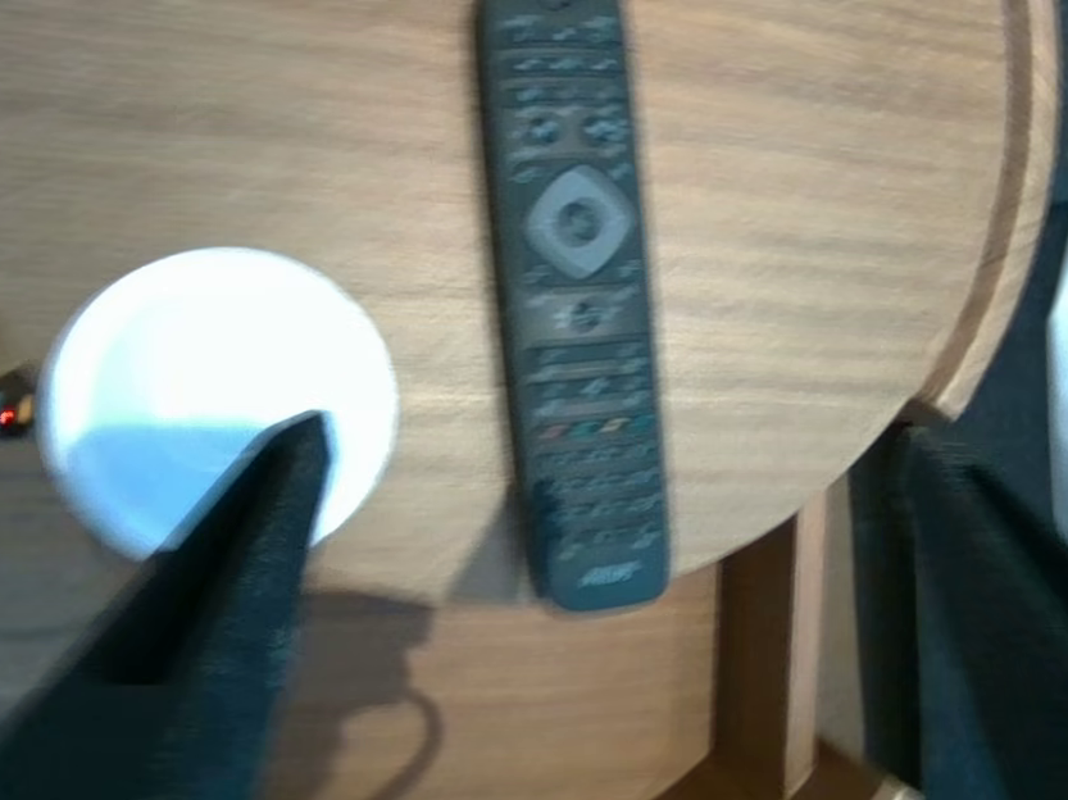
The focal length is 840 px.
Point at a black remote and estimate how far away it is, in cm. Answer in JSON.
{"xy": [560, 139], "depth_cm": 24.7}
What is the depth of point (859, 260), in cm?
30.4
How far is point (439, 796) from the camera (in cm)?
38.5
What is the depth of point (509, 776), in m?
0.39
